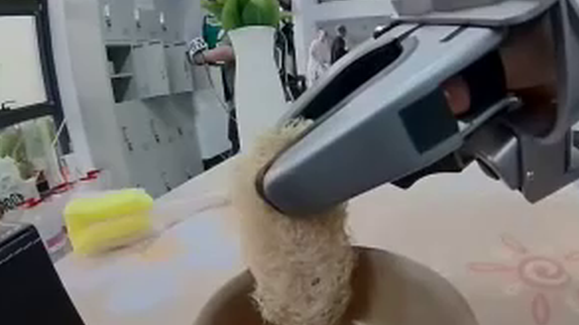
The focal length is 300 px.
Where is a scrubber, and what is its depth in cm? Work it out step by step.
Location: (300, 260)
Opposite edges: (241, 242), (345, 220)
Size in the image = √((345 - 241)² + (242 - 220)²) = 106 px
True size ≈ 4.8 cm
Depth = focal length × true size / size in the image = 300 × 4.8 / 106 = 13.6 cm
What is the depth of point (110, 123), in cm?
182.8
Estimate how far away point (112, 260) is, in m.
0.251
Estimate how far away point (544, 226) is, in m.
0.264
